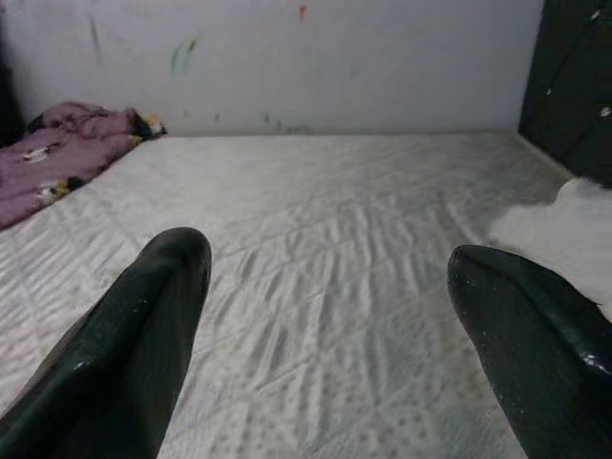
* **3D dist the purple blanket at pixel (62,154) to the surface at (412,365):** 121.5 cm
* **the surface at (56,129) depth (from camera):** 137.6 cm
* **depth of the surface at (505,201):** 85.0 cm
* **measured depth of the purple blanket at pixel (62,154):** 120.0 cm
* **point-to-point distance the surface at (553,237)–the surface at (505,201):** 37.0 cm
